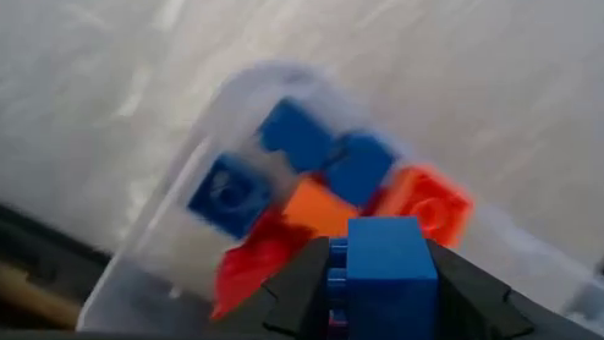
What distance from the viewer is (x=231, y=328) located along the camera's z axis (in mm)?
60

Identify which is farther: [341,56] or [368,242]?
[341,56]

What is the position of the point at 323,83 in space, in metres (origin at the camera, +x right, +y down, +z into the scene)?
(0.012, -0.045, 0.212)

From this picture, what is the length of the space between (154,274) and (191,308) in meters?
0.03

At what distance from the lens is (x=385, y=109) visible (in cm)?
21.6

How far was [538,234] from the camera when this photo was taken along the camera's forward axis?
0.23 m

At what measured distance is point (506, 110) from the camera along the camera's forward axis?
217mm

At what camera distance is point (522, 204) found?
0.23 m

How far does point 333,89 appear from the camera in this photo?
212mm

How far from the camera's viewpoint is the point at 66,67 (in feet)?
0.68

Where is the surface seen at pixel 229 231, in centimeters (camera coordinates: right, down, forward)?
(-3.6, 3.1, 19.8)

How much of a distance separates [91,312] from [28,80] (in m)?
0.12

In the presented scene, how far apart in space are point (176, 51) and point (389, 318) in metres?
0.18

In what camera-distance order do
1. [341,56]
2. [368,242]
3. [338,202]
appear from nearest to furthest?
1. [368,242]
2. [338,202]
3. [341,56]

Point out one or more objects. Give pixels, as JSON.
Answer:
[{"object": "small clear tub", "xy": [173, 197]}]

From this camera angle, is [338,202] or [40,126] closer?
[338,202]

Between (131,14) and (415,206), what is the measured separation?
16.6 cm

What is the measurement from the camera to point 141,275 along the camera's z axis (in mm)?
227
